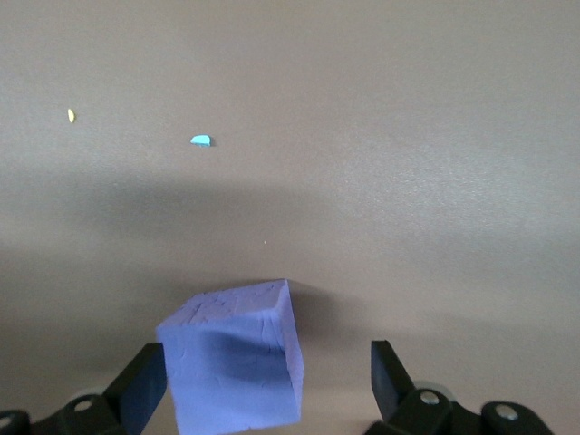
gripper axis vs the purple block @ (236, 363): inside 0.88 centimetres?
no
